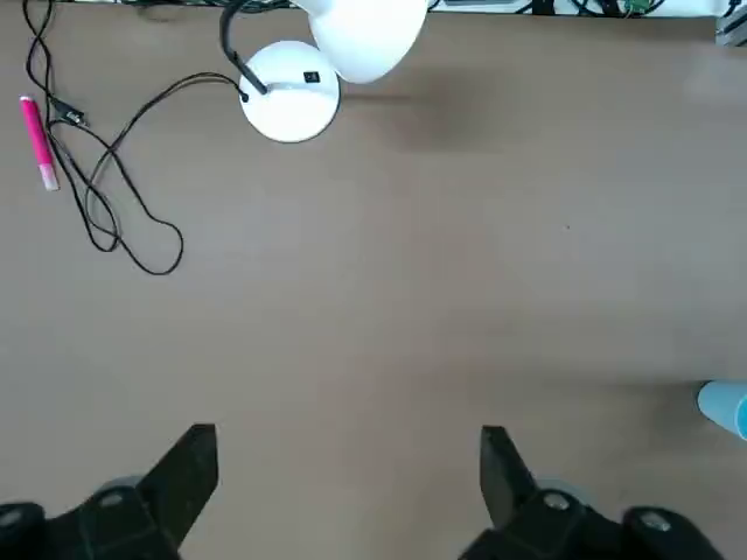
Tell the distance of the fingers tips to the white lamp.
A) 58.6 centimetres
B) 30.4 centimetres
B
